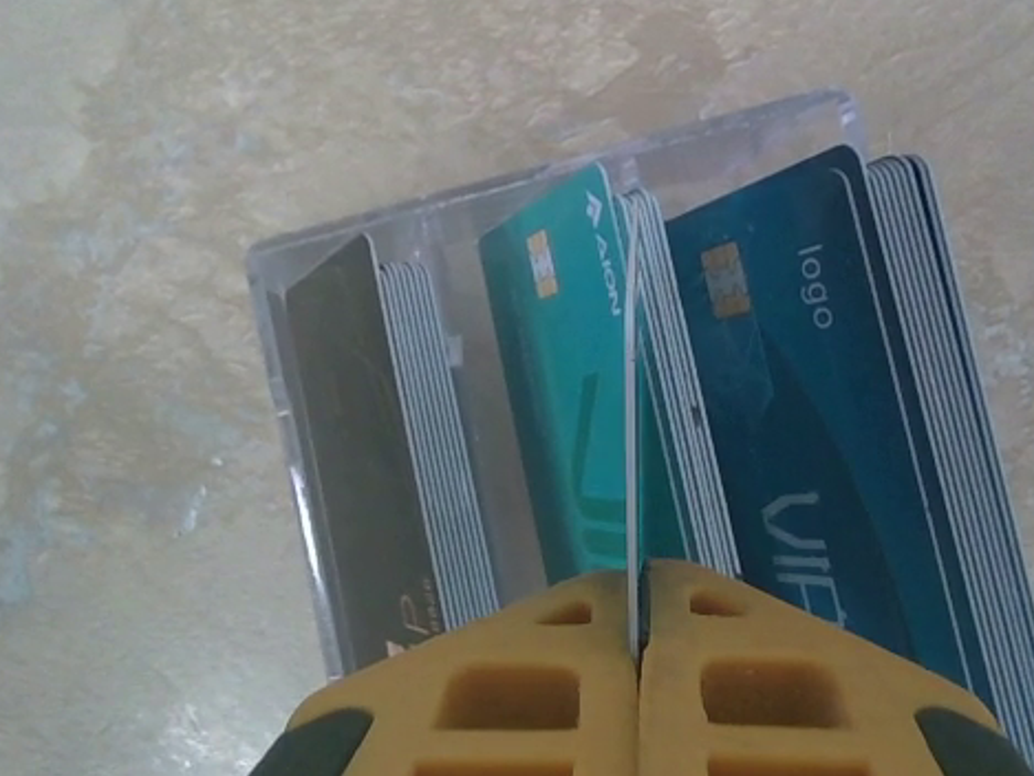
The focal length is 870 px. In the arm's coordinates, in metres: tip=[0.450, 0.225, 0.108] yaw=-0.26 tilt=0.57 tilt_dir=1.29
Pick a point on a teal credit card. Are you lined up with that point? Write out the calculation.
Teal credit card: at (552, 261)
Spot straight below the gripper: (643, 561)
Offset right in the picture ≈ -0.014 m
Offset up in the picture ≈ 0.043 m
Picture right, in the arm's axes = (cos(yaw), sin(yaw)) = (cos(-0.26), sin(-0.26)) = (0.966, -0.257)
Picture up, in the arm's axes = (-sin(yaw), cos(yaw)) = (0.257, 0.966)
Move = offset right × picture right + offset up × picture up = -0.014 × (0.966, -0.257) + 0.043 × (0.257, 0.966) = (-0.002, 0.045) m
Target = tip + move = (0.450, 0.225) + (-0.002, 0.045) = (0.448, 0.270) m
Length of the move = √((-0.002)² + 0.045²) = 0.045 m
Lined up (within 0.02 m)? 0.045 ≥ 0.02, so no
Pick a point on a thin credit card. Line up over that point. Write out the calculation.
Thin credit card: at (843, 525)
Spot straight below the gripper: (643, 561)
Offset right in the picture ≈ 0.028 m
Offset up in the picture ≈ 0.004 m
Picture right, in the arm's axes = (cos(yaw), sin(yaw)) = (cos(-0.26), sin(-0.26)) = (0.966, -0.257)
Picture up, in the arm's axes = (-sin(yaw), cos(yaw)) = (0.257, 0.966)
Move = offset right × picture right + offset up × picture up = 0.028 × (0.966, -0.257) + 0.004 × (0.257, 0.966) = (0.028, -0.003) m
Target = tip + move = (0.450, 0.225) + (0.028, -0.003) = (0.478, 0.222) m
Length of the move = √(0.028² + (-0.003)²) = 0.028 m
Lined up before the move (within 0.02 m)? 0.028 ≥ 0.02, so no
